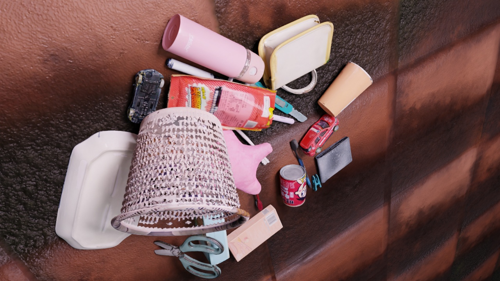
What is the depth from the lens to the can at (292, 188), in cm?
93.0
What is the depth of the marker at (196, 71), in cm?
69.2
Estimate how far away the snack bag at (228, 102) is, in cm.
70.3
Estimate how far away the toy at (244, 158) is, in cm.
77.6
